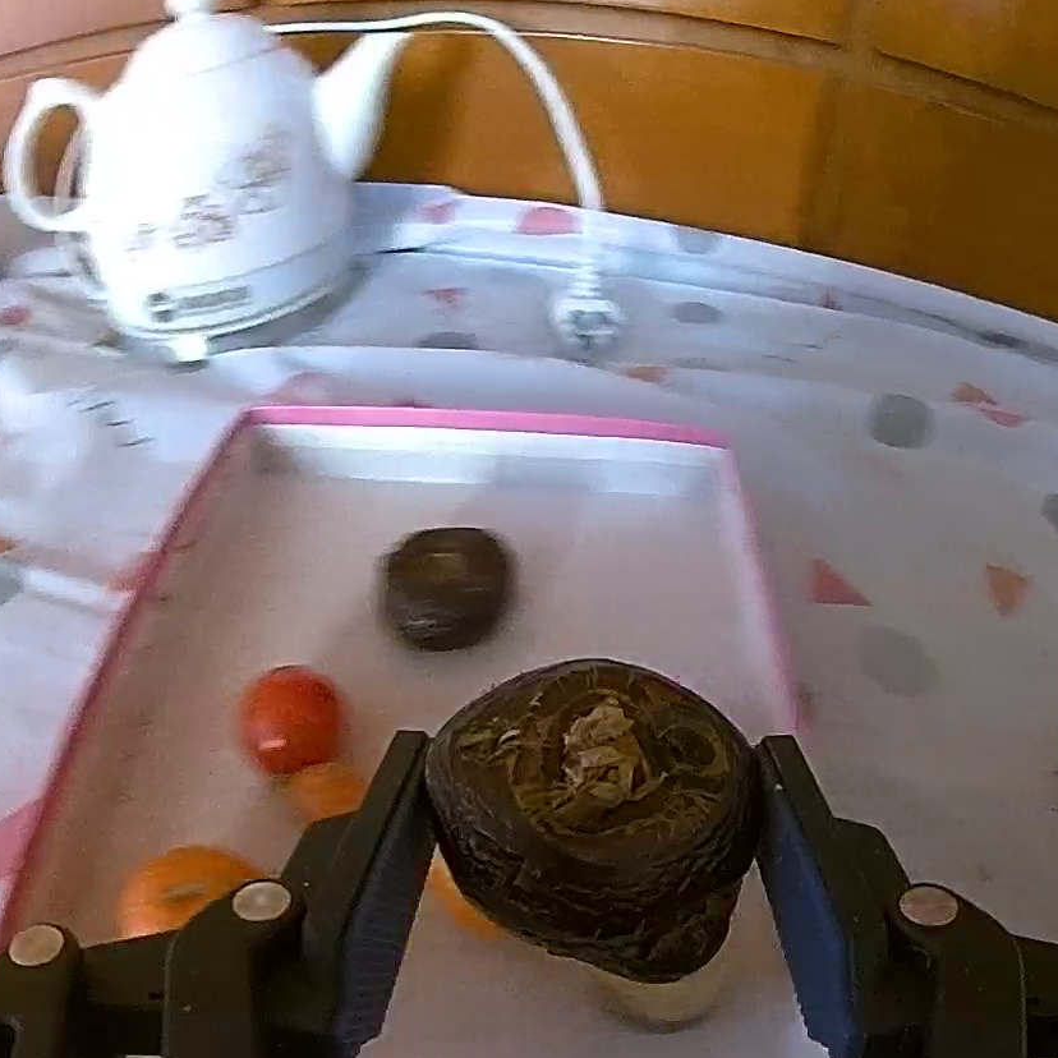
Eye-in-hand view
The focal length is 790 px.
**Two claims: the red fruit at (289, 711) is to the left of the dark brown wrinkled fruit at (594, 797), or the red fruit at (289, 711) is to the right of the dark brown wrinkled fruit at (594, 797), from the camera's view. Which direction appears in the false claim: left or right?**
right

**Sliding the red fruit at (289, 711) straight sideways in the image until it meets the dark brown wrinkled fruit at (594, 797), which direction would it travel: right or left?**
right

**If the true camera distance of the dark brown wrinkled fruit at (594, 797) were mistakenly recorded as the distance of the dark round fruit at (445, 578), would the recorded value for the dark round fruit at (445, 578) be too high or too low?**
too low

